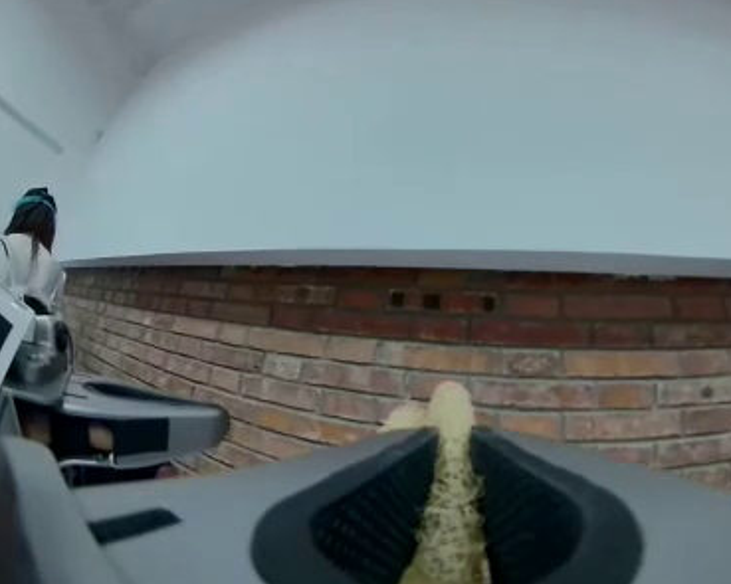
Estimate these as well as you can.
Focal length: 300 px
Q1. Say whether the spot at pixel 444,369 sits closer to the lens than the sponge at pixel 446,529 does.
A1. no

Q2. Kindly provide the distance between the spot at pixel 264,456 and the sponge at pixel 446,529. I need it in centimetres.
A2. Estimated: 68.4cm.

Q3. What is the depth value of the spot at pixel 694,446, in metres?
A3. Its depth is about 0.297m.

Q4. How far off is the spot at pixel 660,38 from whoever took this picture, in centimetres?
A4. Estimated at 40.3cm.

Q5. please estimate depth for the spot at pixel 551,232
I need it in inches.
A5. It's about 16.0in away.

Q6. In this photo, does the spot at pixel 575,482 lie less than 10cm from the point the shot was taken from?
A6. yes

